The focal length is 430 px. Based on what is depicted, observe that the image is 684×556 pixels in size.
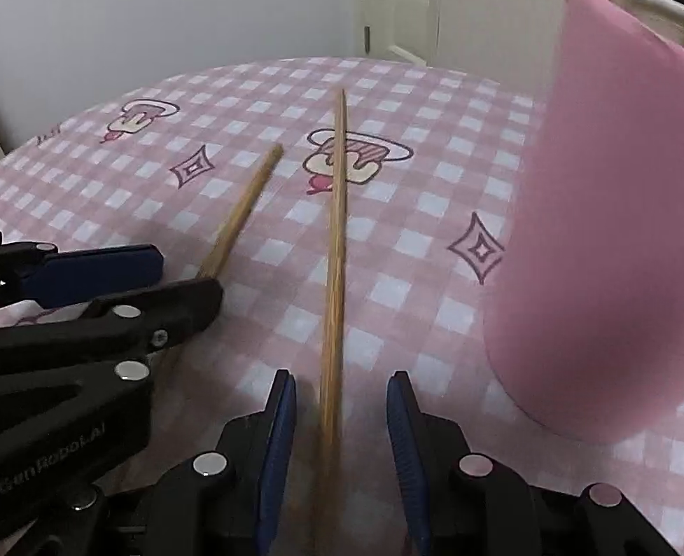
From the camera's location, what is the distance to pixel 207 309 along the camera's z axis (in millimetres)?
139

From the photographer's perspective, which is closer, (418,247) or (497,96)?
(418,247)

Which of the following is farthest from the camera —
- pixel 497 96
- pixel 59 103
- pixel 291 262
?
pixel 59 103

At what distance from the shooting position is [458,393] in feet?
0.414

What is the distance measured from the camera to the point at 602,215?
0.069m

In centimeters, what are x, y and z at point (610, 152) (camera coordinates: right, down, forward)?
(4.6, -2.1, 6.1)

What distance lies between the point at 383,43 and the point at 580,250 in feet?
5.121

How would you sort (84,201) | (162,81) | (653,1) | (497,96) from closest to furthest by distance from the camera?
(653,1) → (84,201) → (497,96) → (162,81)

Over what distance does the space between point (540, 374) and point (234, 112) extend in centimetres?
21.4

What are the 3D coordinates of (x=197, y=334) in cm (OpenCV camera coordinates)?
(-5.0, 2.0, 14.4)

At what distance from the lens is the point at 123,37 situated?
112.6 centimetres

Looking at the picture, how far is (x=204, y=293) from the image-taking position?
5.35 inches

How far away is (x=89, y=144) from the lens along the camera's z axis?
9.14 inches

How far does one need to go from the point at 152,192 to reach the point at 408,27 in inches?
52.41

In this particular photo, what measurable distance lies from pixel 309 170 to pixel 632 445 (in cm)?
17.3

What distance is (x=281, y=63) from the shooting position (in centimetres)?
28.0

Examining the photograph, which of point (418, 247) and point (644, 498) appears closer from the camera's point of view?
point (644, 498)

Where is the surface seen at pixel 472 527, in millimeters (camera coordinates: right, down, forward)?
(23, 44, 65)

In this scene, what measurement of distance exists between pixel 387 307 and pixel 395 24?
4.705 ft

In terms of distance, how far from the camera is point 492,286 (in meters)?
0.144

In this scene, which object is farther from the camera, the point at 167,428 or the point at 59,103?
the point at 59,103

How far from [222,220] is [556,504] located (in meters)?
0.159

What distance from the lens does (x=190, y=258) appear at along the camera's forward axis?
16.6cm
